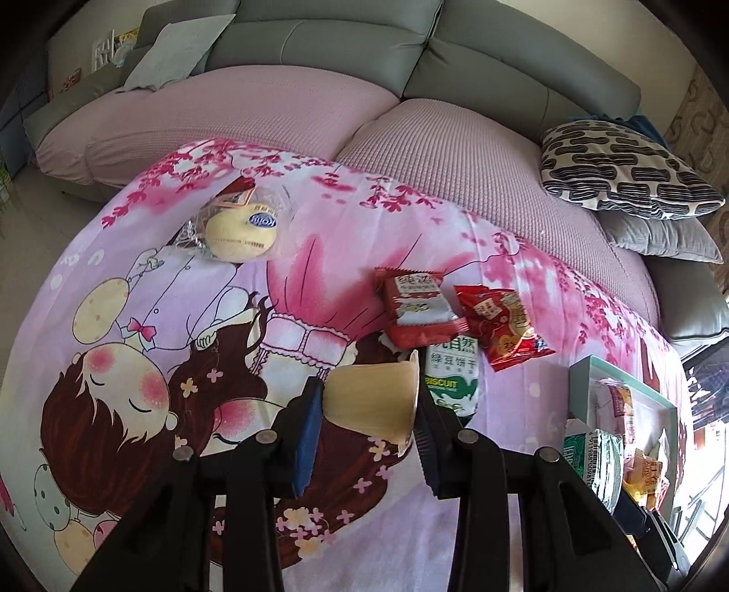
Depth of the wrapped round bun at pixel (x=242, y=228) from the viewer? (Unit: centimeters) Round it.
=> 17 centimeters.
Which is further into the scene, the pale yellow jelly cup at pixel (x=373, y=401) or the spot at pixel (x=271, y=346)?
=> The spot at pixel (x=271, y=346).
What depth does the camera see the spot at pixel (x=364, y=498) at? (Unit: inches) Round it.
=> 6 inches.
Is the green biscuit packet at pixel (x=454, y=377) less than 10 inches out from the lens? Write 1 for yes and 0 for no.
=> 1
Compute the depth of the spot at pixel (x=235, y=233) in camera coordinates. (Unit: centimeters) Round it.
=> 17 centimeters.
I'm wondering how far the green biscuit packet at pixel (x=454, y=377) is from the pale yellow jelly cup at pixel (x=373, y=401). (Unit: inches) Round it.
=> 4 inches.
